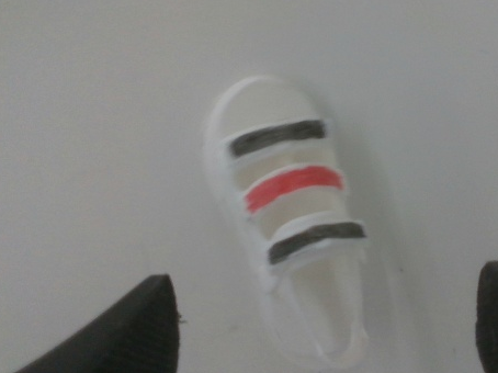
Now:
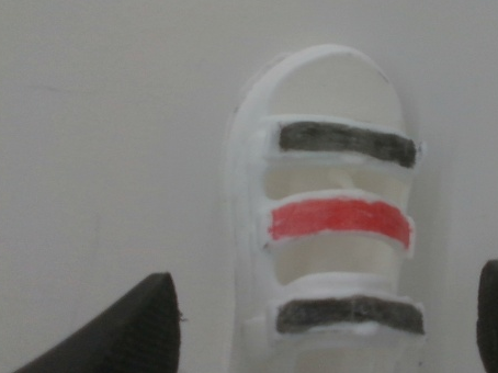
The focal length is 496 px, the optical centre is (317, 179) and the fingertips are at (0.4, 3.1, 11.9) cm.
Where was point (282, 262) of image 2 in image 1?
[264, 225]
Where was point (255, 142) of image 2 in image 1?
[219, 159]
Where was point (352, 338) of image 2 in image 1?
[318, 252]
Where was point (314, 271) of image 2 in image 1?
[284, 223]
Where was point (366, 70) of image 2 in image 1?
[273, 86]
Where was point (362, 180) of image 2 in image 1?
[300, 156]
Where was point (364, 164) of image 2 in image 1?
[293, 146]
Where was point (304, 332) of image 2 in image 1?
[286, 259]
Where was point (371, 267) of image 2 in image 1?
[321, 207]
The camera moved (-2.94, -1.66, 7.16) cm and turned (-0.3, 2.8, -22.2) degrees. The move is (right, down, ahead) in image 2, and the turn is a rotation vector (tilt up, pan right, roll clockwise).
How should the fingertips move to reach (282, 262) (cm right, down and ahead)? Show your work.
In image 1: (264, 225)
Lens distortion: small
Without the rotation = (264, 225) rotated by (0.3, -2.8, 22.2) degrees = (227, 195)
Shift in y = 195 - 262 = -67 px
Pixels from centre = 195 - 179 = 16 px
Depth = (focal length × move down - pixels from centre × move ahead) / shift = (496 × (-1.66) - 16 × 7.16) / (-67) = (-823.36 - 114.56) / (-67) = -937.92 / (-67) = 14.0 cm
Right of the camera = (x - centre x) × depth / focal length = (282 - 317) × 14.0 / 496 = -1.0 cm
Down from the camera = (y - centre y) × depth / focal length = (262 - 179) × 14.0 / 496 = 2.3 cm
From the fingertips = (right, down, depth) - fingertips = (-1.0, 2.3, 14.0) - (0.4, 3.1, 11.9) = (-1.4, -0.8, 2.1) cm
Between the fingers? no
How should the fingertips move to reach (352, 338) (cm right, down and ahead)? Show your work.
In image 1: (318, 252)
Lens distortion: small
Without the rotation = (318, 252) rotated by (0.3, -2.8, 22.2) degrees = (267, 240)
Shift in y = 240 - 338 = -98 px
Pixels from centre = 240 - 179 = 61 px
Depth = (focal length × move down - pixels from centre × move ahead) / shift = (496 × (-1.66) - 61 × 7.16) / (-98) = (-823.36 - 436.76) / (-98) = -1260.12 / (-98) = 12.9 cm
Right of the camera = (x - centre x) × depth / focal length = (352 - 317) × 12.9 / 496 = 0.9 cm
Down from the camera = (y - centre y) × depth / focal length = (338 - 179) × 12.9 / 496 = 4.1 cm
From the fingertips = (right, down, depth) - fingertips = (0.9, 4.1, 12.9) - (0.4, 3.1, 11.9) = (0.5, 1.0, 1.0) cm
Between the fingers? maybe
